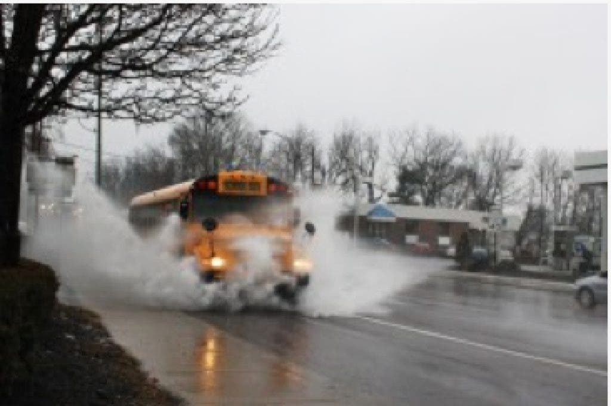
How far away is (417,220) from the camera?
79938mm

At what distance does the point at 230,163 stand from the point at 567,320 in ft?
125

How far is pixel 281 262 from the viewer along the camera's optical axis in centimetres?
1691

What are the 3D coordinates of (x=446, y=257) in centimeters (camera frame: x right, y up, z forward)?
(1154, -449, 6675)

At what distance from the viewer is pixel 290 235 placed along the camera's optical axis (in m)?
17.2

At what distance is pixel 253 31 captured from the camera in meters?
11.2

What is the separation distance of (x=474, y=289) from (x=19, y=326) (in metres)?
25.1

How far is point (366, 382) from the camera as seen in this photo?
9.52 meters

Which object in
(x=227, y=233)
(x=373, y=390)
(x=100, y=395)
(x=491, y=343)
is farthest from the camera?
(x=227, y=233)

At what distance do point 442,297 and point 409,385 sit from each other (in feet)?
49.8

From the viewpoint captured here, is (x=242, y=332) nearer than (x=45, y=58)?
No

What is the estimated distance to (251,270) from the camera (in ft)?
55.4

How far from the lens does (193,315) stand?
16.3 metres

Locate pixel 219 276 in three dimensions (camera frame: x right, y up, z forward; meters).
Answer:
(-1.77, -1.50, 16.70)

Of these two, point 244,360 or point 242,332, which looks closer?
point 244,360

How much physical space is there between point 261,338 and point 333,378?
11.8 feet

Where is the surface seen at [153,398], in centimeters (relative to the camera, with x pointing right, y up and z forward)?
(-150, -193, 802)

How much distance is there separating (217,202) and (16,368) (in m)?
11.3

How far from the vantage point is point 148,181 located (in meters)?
64.4

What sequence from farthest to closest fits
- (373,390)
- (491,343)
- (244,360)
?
(491,343) > (244,360) > (373,390)

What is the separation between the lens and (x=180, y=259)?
17.3 m

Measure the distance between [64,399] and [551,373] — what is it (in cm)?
633
